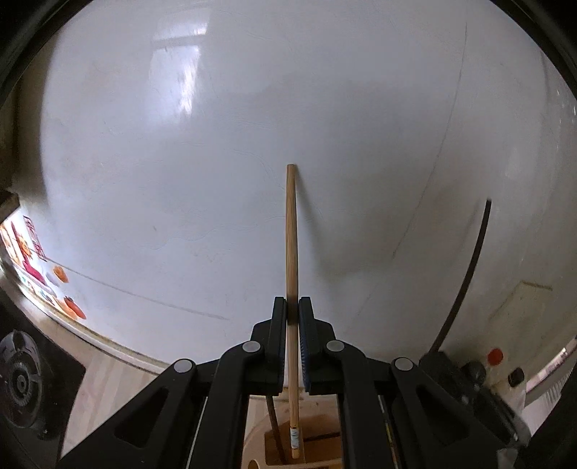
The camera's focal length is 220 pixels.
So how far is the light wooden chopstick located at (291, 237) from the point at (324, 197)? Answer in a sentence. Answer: The actual distance between the light wooden chopstick located at (291, 237) and the point at (324, 197) is close to 3.2 cm.
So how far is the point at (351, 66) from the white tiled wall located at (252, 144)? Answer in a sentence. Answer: The actual distance between the point at (351, 66) and the white tiled wall located at (252, 144) is close to 7.0 cm.
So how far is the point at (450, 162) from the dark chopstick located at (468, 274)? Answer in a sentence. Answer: The actual distance between the point at (450, 162) and the dark chopstick located at (468, 274) is close to 12.4 cm.
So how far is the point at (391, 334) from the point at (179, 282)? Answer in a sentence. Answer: The actual distance between the point at (391, 334) and the point at (179, 282) is close to 22.2 cm.
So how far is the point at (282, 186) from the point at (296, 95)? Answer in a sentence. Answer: The actual distance between the point at (282, 186) and the point at (296, 95) is close to 5.3 cm.
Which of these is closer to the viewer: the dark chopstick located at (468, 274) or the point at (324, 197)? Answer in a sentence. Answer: Between the dark chopstick located at (468, 274) and the point at (324, 197), the lens is nearest to the point at (324, 197).
